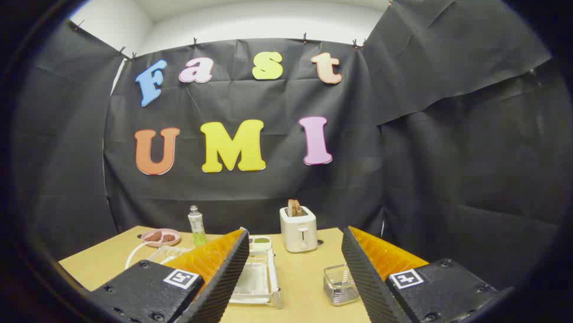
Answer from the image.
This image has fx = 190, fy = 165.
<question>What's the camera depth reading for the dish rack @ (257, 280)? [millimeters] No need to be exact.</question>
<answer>448 millimeters.</answer>
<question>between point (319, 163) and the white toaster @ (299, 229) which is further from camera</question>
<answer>I think point (319, 163).</answer>
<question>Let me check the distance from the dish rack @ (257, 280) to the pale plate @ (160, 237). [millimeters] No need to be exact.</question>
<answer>Close to 553 millimeters.</answer>
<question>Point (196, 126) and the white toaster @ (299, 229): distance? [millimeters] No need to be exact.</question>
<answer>approx 792 millimeters</answer>
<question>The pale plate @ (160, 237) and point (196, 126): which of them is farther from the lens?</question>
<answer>That's point (196, 126).</answer>
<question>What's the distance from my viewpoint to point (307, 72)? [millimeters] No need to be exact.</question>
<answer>The camera is 1085 millimeters from point (307, 72).</answer>
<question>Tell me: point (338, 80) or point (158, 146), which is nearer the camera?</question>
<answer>Looks like point (158, 146).</answer>
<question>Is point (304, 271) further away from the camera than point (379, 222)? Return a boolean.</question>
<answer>False</answer>
